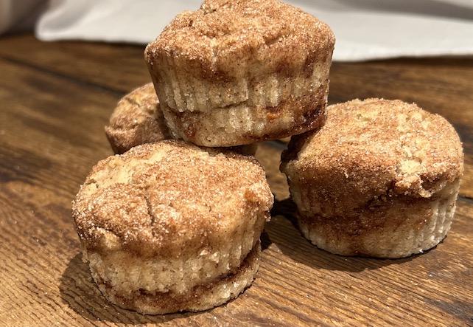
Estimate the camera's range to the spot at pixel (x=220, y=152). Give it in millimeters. 322 millimeters
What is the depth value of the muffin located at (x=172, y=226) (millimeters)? 290 millimeters
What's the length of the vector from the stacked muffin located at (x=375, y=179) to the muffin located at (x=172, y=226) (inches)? 3.1 inches
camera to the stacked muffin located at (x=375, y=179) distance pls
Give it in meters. 0.311 meters
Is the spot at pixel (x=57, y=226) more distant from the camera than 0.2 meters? Yes
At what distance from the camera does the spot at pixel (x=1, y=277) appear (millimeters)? 331 millimeters
